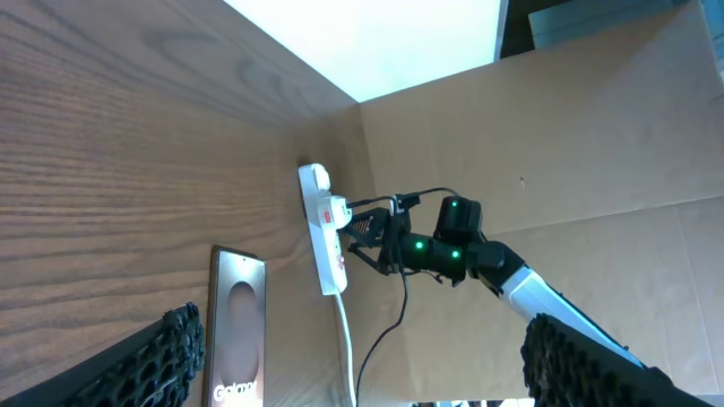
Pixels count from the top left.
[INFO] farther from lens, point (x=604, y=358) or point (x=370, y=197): point (x=370, y=197)
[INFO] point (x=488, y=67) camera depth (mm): 878
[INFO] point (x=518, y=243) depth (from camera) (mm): 870
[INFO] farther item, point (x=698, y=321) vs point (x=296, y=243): point (x=698, y=321)
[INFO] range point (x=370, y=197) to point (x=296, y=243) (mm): 418
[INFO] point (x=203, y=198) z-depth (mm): 361
